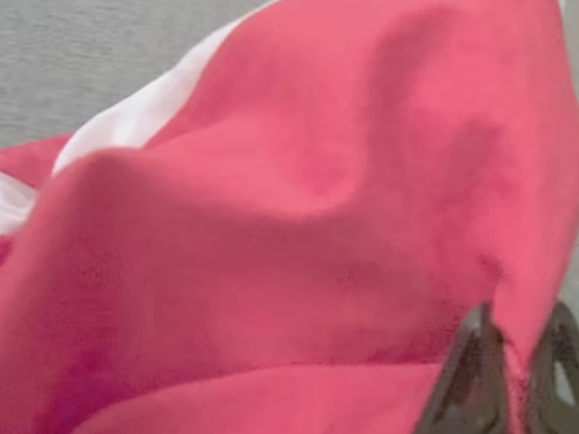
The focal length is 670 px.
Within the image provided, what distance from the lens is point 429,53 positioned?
0.112m

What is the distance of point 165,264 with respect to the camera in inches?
5.05

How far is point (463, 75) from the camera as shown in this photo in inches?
4.36

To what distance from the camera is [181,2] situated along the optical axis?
0.274 meters

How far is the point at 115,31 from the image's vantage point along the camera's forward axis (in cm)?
25.9

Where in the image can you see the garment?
(252, 268)

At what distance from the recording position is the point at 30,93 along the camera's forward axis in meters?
0.238
